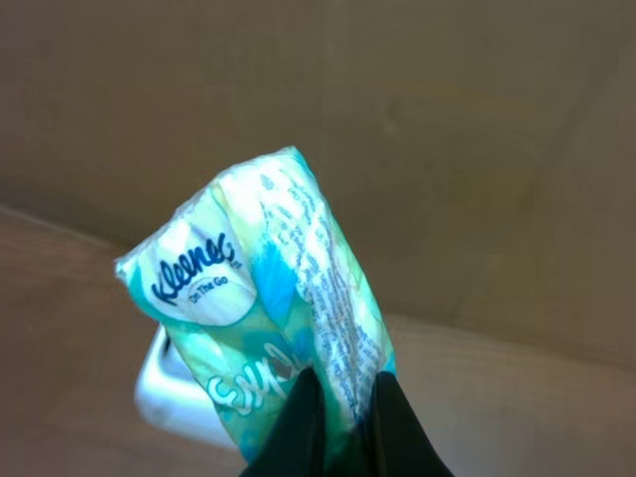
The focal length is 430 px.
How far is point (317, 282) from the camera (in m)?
0.083
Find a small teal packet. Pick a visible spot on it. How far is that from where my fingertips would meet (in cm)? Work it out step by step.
Where the fingertips would meet: at (359, 394), depth ~ 9.5 cm
Small teal packet: at (245, 276), depth ~ 8.4 cm
Forward = object depth - fingertip depth = 8.4 - 9.5 = -1.1 cm
Right of the fingertips ~ -2.2 cm
Down from the fingertips ~ -2.7 cm
Straight-line distance = sqrt(forward**2 + right**2 + down**2) = sqrt((-1.1)**2 + (-2.2)**2 + (-2.7)**2) = 3.7 cm
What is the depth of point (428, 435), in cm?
36.3
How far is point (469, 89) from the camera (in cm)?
23.8
